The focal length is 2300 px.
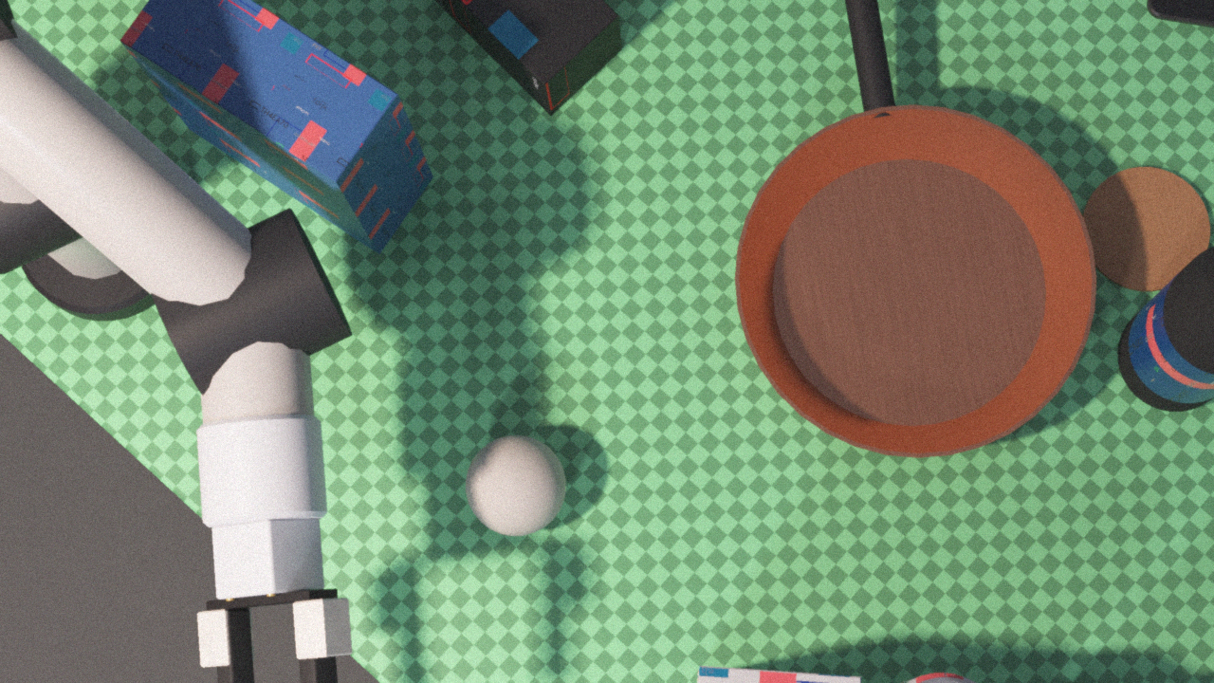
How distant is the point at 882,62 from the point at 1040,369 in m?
0.233

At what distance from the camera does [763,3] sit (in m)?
1.612

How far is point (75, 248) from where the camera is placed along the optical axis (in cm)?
147.1

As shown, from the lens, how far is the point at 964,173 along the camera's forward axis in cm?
158.2

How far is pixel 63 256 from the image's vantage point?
1.489m

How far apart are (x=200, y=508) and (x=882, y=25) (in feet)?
1.898

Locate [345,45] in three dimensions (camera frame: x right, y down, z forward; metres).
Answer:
(-0.184, -0.209, 1.617)

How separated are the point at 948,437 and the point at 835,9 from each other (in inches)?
12.41

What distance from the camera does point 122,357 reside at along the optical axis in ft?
5.190

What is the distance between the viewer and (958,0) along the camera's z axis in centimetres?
160.8

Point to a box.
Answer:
(285,110)

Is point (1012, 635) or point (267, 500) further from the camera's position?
point (1012, 635)

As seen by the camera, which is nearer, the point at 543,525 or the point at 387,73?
the point at 543,525

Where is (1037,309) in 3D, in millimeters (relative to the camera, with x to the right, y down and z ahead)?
(293, -22, 1563)

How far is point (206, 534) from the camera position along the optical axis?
248.3cm

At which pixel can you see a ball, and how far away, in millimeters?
(515, 485), 1491 millimeters

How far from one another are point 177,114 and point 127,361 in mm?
174

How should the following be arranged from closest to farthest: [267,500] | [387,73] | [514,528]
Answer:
[267,500]
[514,528]
[387,73]

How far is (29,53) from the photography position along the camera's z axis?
4.142ft
